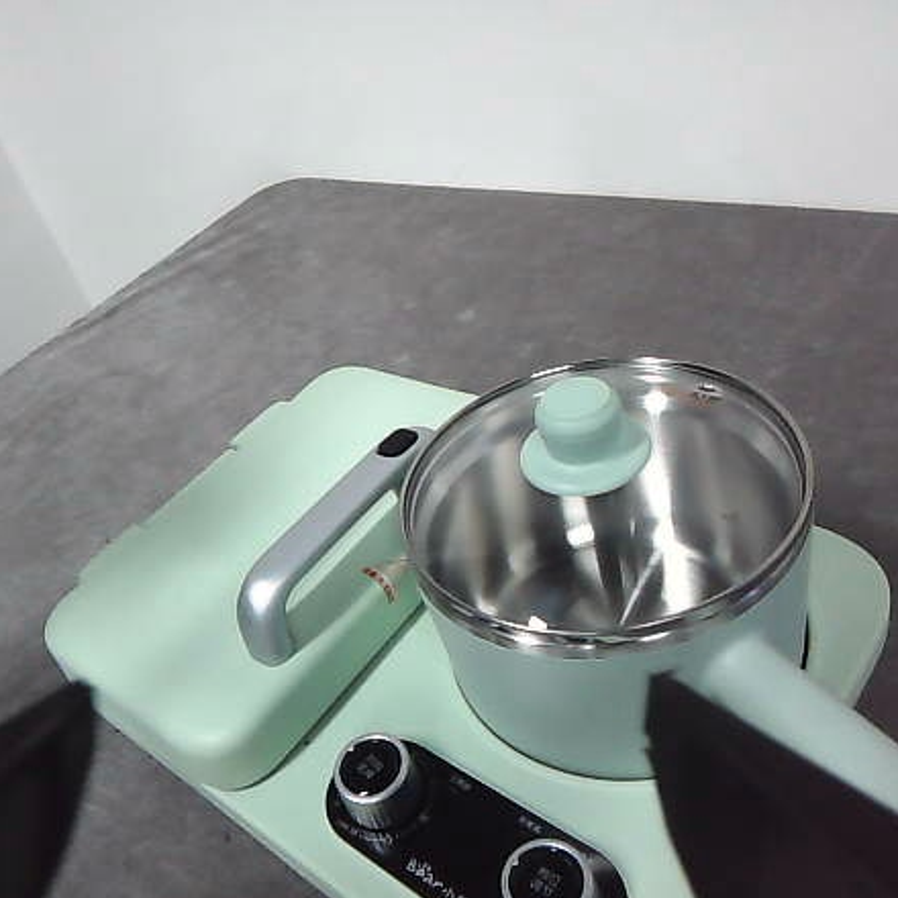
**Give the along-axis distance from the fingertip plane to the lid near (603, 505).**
217 mm from the fingertips.

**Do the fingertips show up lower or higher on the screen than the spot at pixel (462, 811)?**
In the photo, the fingertips appear higher than the spot at pixel (462, 811).

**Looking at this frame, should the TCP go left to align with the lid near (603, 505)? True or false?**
False

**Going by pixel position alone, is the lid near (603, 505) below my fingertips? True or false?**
False.

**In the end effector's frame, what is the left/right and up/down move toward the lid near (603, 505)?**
It's 88 mm to the right and 60 mm down in the gripper's frame.

